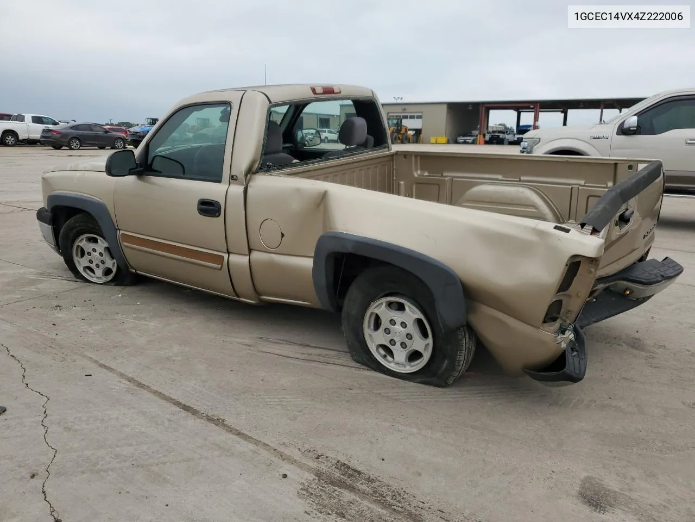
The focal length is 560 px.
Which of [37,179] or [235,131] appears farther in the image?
[37,179]

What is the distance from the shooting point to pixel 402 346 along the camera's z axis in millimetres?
3375

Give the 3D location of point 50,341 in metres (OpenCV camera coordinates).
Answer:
(-2.11, 0.57, 4.01)

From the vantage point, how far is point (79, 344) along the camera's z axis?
3969 mm

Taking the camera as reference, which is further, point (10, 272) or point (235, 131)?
point (10, 272)

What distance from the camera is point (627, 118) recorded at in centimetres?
827

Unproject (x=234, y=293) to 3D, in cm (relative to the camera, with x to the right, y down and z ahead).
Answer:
(-81, 24, 406)

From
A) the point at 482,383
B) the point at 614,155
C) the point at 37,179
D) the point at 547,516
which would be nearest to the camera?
the point at 547,516

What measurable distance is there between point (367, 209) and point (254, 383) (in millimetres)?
1263

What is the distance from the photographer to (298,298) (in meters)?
3.78

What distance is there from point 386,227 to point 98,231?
9.76 feet

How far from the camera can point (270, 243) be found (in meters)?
3.70

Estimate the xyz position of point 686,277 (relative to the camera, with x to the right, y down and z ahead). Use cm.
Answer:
(339, 16, 564)

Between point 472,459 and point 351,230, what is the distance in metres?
1.39

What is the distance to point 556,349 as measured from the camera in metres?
2.85

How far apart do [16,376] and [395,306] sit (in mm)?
2388

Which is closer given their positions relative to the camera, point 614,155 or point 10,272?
point 10,272

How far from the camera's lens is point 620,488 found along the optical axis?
2.50 metres

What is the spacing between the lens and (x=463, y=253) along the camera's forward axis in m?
2.94

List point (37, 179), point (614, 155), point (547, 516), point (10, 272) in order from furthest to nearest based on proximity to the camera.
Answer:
point (37, 179), point (614, 155), point (10, 272), point (547, 516)

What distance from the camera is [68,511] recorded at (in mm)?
2371

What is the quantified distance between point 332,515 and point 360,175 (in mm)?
2931

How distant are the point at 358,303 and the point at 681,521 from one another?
74.5 inches
